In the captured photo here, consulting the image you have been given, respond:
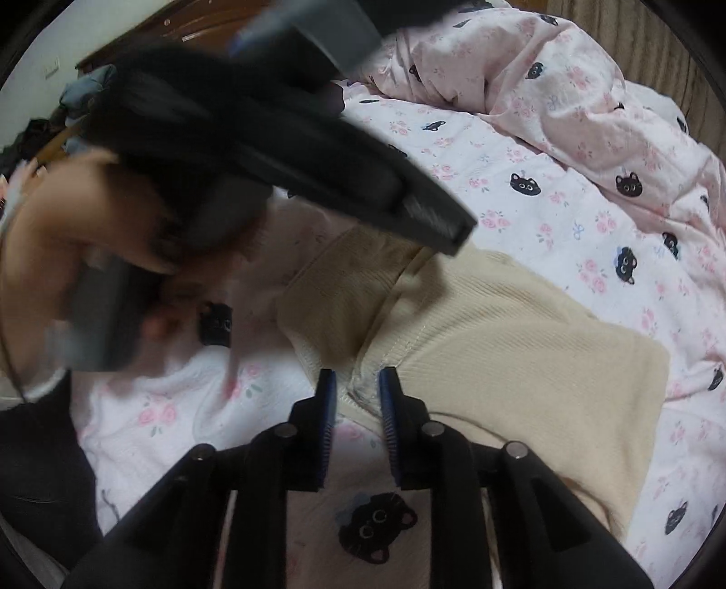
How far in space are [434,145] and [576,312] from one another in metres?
0.235

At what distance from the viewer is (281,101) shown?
0.044 meters

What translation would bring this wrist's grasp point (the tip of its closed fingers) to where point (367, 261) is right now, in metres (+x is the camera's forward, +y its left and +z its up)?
(0.011, -0.005, 0.059)

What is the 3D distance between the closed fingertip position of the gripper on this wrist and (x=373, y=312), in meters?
0.034

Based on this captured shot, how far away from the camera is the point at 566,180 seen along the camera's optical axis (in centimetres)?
20.2

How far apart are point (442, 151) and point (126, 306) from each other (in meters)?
0.308

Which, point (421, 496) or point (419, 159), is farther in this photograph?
point (419, 159)

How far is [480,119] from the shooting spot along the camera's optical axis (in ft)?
0.936

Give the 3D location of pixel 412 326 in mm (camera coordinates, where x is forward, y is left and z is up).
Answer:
(125, -26, -10)

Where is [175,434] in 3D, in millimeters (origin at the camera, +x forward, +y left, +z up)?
(103, 86, -62)

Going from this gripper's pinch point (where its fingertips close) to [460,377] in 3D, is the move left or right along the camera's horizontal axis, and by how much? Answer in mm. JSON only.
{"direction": "right", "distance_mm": 46}

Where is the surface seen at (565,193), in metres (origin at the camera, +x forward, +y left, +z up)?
(0.196, -0.200, 0.107)

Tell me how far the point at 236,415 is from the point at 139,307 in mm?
65

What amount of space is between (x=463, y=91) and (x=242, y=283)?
15.32 inches

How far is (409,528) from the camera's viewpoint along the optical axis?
0.279 feet

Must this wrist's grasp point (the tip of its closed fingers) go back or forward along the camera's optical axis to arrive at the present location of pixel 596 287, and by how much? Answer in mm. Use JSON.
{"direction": "forward", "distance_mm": 28}

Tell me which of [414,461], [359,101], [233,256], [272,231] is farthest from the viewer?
[359,101]

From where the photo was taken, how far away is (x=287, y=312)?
0.137m

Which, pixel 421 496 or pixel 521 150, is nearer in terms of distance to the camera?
pixel 421 496

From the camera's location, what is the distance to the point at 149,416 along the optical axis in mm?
105

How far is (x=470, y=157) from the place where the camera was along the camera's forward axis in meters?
0.247

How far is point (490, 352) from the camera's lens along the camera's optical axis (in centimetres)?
12.1

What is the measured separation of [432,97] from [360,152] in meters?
0.425

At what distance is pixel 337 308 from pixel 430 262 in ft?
0.176

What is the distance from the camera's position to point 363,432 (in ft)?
0.358

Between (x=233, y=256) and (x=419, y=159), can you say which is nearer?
(x=233, y=256)

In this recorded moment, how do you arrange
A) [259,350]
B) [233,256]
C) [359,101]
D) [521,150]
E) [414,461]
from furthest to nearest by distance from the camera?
[359,101]
[521,150]
[259,350]
[233,256]
[414,461]
